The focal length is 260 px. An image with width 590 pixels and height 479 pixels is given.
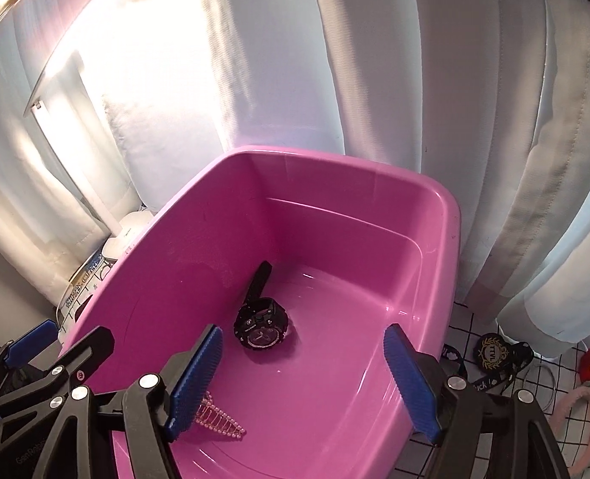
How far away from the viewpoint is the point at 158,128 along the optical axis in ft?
1.091

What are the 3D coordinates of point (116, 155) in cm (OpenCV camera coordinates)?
(-43.4, -21.6, 50.4)

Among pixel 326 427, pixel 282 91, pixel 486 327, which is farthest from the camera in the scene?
pixel 486 327

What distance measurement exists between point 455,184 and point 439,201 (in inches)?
2.06

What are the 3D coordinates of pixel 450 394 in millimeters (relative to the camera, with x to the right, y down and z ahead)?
(49, 47, 60)

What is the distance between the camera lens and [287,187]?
0.931ft

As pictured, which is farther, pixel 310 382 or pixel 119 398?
pixel 310 382

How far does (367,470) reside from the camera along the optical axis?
0.080 meters

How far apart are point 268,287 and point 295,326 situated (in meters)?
0.074

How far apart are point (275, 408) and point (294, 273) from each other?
7.55 inches

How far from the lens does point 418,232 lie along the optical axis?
223 millimetres

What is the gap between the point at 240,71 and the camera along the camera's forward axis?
199mm

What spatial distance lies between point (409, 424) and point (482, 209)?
209mm

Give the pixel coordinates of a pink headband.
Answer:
(587, 427)

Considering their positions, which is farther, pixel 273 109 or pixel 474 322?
pixel 474 322

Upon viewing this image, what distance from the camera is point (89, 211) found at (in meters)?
0.451

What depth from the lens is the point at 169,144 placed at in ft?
1.180

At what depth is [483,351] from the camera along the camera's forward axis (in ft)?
0.807
